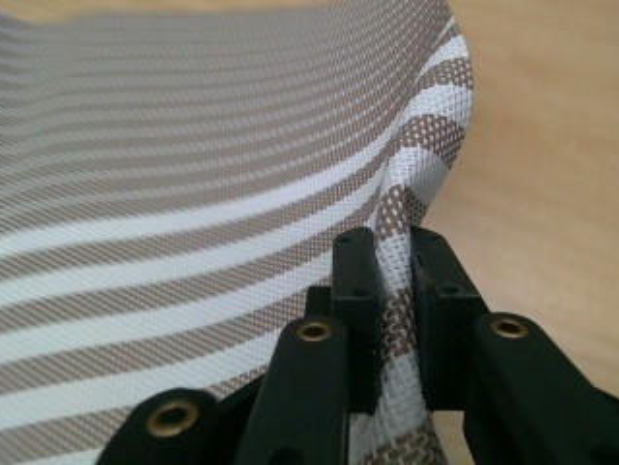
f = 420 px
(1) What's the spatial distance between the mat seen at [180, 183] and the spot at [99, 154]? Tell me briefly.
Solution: That's roughly 4.5 cm.
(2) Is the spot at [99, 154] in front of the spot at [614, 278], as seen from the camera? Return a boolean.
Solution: false
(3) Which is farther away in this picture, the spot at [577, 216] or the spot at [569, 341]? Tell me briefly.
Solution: My answer is the spot at [577, 216].
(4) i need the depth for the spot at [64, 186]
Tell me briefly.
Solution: 20.2 cm from the camera.
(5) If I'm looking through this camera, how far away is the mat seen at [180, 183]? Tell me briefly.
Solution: I'd say 20.1 cm.
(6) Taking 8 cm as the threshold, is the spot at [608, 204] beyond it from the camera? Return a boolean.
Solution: true
